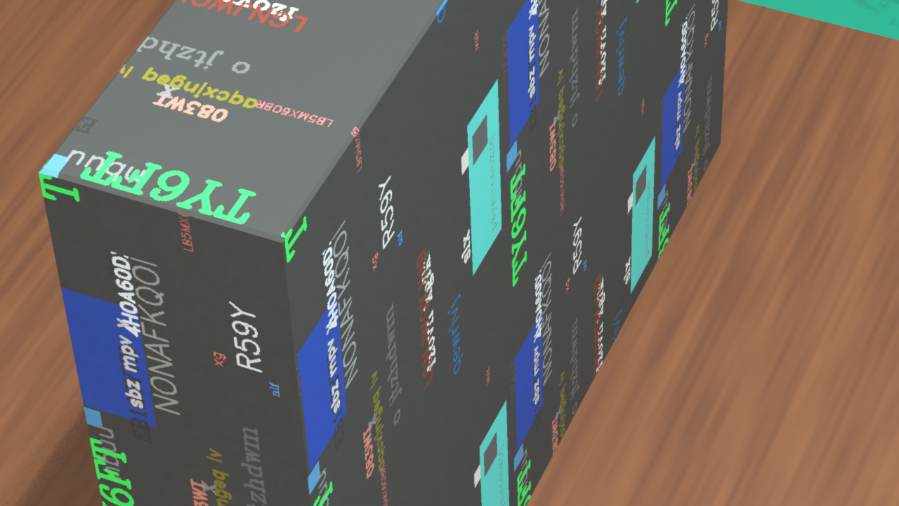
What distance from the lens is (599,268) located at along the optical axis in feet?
2.47

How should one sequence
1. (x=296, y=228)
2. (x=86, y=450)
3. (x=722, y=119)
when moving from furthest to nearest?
(x=722, y=119), (x=86, y=450), (x=296, y=228)

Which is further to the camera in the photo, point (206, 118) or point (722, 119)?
point (722, 119)

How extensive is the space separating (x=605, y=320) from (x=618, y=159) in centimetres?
5.7

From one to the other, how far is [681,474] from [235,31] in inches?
9.57

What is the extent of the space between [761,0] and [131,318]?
6.129 ft

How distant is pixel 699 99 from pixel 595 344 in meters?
0.09

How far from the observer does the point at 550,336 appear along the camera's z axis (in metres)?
0.72

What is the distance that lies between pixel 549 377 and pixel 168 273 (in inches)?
8.26

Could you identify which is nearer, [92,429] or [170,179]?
[170,179]

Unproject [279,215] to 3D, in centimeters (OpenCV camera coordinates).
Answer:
(-3.4, -0.7, 52.8)

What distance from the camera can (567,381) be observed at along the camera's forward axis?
753 millimetres

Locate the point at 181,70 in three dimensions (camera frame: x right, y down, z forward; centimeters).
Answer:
(-5.7, -3.8, 56.1)

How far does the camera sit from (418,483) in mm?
648

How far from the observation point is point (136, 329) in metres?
0.56

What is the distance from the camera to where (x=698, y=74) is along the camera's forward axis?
2.629ft

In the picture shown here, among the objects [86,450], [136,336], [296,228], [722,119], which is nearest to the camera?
[296,228]

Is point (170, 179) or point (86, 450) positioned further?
point (86, 450)

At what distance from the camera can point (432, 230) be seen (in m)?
0.61

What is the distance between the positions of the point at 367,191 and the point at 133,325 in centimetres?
5.7

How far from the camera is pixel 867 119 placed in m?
0.86

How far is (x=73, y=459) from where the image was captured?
0.77m

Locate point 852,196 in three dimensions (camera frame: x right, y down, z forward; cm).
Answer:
(12.6, -1.8, 83.4)
